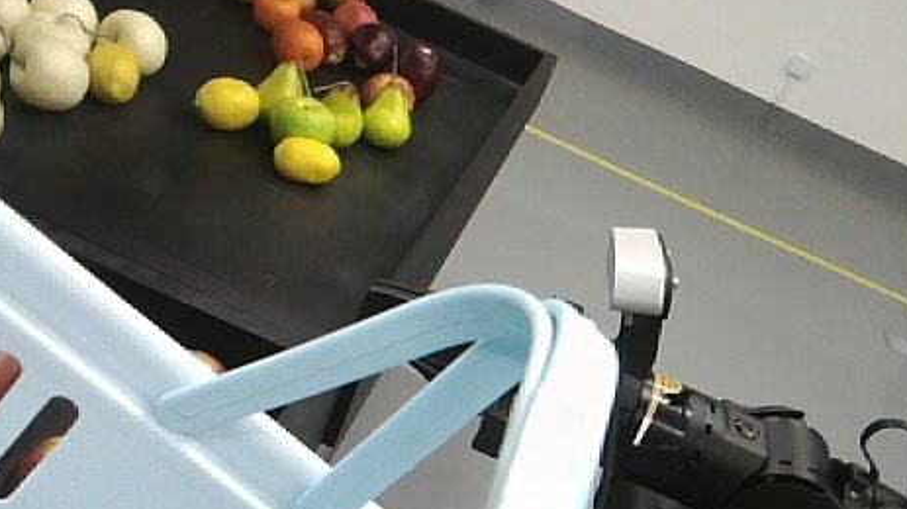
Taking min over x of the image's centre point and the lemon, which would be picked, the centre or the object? the object
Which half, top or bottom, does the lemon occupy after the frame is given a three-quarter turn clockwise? bottom
